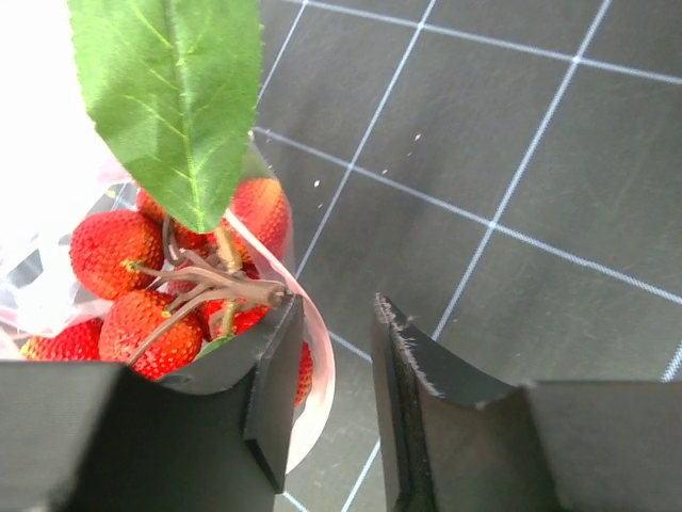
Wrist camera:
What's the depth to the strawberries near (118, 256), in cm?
16
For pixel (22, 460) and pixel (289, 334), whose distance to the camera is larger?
pixel (289, 334)
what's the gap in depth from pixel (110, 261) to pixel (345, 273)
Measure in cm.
12
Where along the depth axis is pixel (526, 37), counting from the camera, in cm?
25
